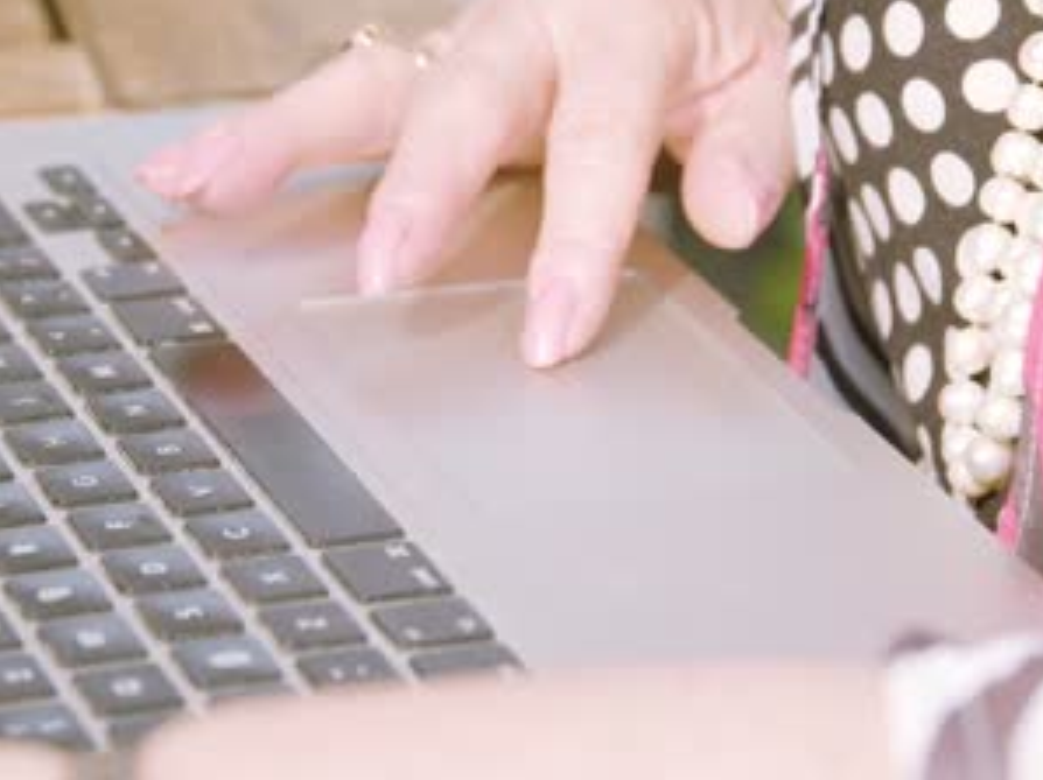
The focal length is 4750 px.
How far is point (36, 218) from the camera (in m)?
1.191
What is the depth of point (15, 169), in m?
1.225
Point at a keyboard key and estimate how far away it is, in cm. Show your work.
Location: (274, 445)
Edge pixels: (176, 348), (369, 536)
Apparent size = sqrt((369 - 176)^2 + (536 - 348)^2) = 269 px
Physical size: about 6.0 cm
Depth = focal length * physical size / apparent size = 4750 * 6.0 / 269 = 105.9 cm
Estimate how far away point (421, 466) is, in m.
1.053
